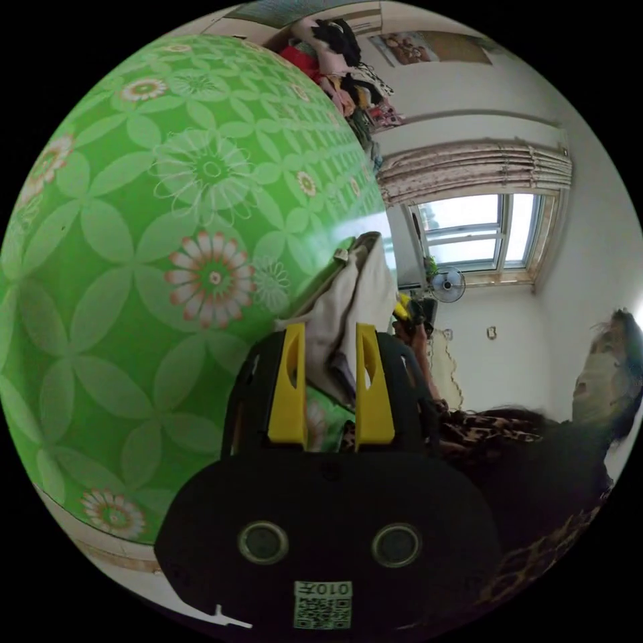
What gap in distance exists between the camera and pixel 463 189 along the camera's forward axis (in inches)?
64.28

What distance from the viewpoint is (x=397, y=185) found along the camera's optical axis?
1847 millimetres

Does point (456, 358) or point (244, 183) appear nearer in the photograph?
point (244, 183)

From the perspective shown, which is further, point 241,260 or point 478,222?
point 478,222

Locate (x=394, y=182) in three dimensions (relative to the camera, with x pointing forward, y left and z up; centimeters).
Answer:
(179.2, -84.6, 176.5)

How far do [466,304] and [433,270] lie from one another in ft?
3.659

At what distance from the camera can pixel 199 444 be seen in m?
0.154

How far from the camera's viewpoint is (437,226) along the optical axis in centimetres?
278.7

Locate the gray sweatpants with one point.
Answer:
(348, 301)

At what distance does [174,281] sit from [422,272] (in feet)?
12.513

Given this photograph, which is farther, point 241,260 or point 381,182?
point 381,182

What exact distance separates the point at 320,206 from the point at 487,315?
422.4cm

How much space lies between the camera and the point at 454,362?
3.010 metres

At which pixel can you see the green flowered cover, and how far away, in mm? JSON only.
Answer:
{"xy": [167, 281], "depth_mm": 141}

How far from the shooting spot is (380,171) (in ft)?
5.873

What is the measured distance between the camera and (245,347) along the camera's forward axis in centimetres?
22.1

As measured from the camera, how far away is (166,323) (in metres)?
0.141

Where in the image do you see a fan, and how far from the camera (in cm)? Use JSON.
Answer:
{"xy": [445, 284], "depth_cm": 274.7}

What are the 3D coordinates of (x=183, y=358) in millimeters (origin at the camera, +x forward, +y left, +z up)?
(155, 140, -31)

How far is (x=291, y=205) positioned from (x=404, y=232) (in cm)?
299.2
